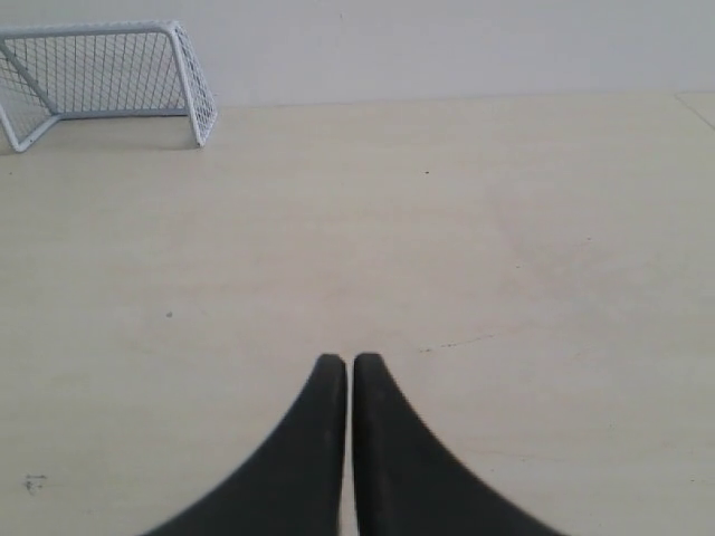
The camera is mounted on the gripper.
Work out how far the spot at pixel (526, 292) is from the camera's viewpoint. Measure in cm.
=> The camera is 38.9 cm from the spot at pixel (526, 292).
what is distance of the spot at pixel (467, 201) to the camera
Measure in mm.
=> 485 mm or so.
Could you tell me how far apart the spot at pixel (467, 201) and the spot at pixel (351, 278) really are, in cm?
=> I'd say 14.2 cm.
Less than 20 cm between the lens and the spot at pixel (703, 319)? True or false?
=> false
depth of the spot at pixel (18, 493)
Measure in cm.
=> 28.6 cm.
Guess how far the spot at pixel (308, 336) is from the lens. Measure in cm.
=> Looks like 36.3 cm.
